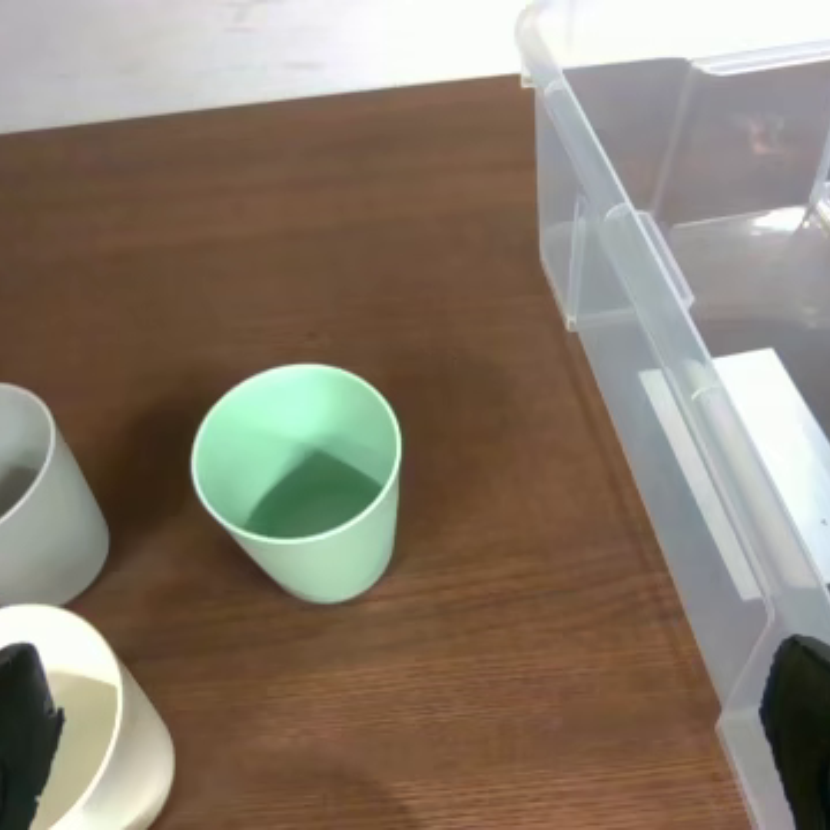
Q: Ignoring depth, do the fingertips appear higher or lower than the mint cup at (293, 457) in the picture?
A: lower
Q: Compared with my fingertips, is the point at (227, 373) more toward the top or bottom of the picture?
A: top
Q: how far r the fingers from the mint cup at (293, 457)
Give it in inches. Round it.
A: 10
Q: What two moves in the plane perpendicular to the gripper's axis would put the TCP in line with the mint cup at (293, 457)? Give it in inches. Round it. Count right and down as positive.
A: [-2, 4]
